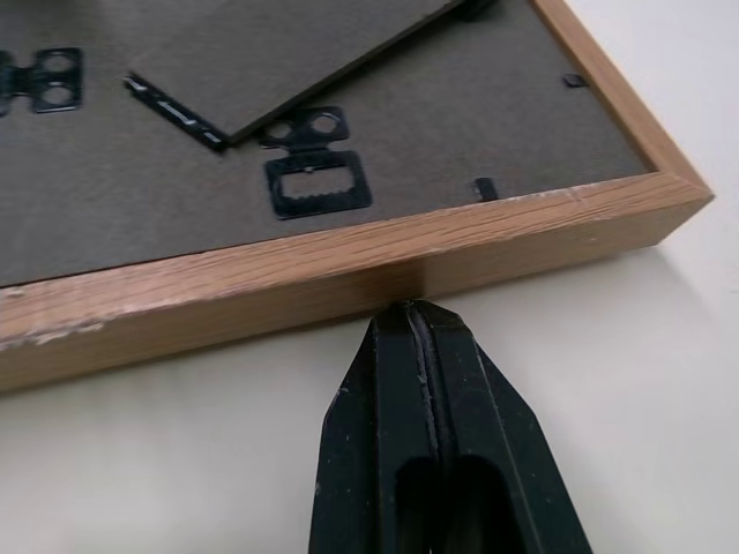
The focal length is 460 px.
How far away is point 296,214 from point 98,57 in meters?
0.068

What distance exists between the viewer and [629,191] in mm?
100

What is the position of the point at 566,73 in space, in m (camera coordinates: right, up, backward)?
(0.055, 0.056, -0.123)

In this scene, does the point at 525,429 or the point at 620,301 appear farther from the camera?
the point at 620,301

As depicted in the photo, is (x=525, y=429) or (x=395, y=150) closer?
(x=525, y=429)

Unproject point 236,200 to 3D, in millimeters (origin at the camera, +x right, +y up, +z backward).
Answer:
(-26, 16, -92)

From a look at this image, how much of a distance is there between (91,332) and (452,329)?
5.9cm

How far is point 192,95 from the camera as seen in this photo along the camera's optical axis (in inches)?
4.04

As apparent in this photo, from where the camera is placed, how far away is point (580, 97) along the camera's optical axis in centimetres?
11.9

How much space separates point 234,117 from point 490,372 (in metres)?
0.076

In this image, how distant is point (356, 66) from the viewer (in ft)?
0.368

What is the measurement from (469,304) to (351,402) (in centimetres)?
5.2

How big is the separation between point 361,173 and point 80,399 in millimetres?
76

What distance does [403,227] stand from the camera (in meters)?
0.088

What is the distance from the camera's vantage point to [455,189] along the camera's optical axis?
9.9 centimetres

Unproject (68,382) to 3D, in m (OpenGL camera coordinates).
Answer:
(-0.062, -0.022, -0.095)

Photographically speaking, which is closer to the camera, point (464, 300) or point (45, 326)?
point (45, 326)

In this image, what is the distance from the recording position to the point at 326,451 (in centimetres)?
5.9

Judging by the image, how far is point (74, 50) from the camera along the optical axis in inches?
4.39

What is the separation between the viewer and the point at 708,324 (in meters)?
0.115

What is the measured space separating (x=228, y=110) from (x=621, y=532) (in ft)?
0.394
